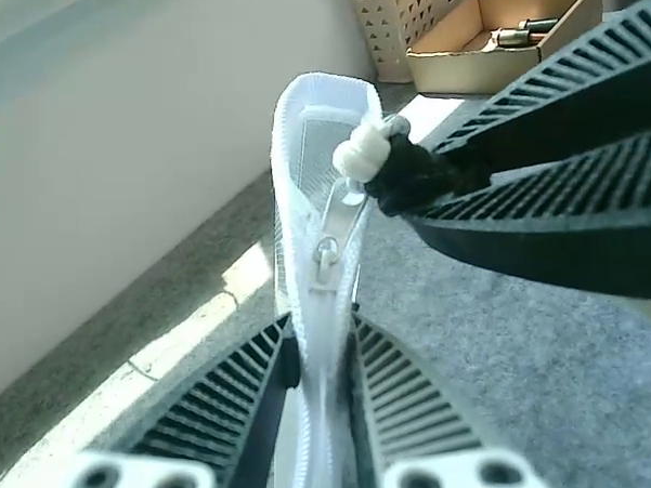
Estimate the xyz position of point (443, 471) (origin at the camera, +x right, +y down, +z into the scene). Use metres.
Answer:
(0.017, 0.034, 0.073)

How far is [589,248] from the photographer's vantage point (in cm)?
8.5

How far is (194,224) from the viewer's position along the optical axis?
53.6 centimetres

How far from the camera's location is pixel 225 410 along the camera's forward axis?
3.68 inches

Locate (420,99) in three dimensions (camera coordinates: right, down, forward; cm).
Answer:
(11.1, -16.9, 57.5)

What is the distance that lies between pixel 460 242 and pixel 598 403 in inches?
7.96

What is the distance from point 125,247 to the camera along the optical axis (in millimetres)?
493

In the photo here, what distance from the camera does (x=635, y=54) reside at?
4.07 inches

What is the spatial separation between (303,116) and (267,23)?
0.400 m

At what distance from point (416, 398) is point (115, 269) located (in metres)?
0.463

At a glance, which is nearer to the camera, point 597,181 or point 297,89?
point 597,181

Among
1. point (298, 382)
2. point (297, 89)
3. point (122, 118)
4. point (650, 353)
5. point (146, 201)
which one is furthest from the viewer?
point (146, 201)

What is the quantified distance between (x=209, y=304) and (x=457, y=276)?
8.45 inches

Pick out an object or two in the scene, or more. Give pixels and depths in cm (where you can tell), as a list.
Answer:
- white bead (359, 155): 12.2 cm
- cardboard box (492, 31): 64.0 cm
- metal slider (326, 251)
- woven basket (400, 21): 59.3 cm

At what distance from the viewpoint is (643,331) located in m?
0.275

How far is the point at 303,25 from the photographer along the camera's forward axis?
1.817 ft

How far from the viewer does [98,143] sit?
0.447 metres

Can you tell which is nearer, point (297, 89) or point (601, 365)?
point (297, 89)
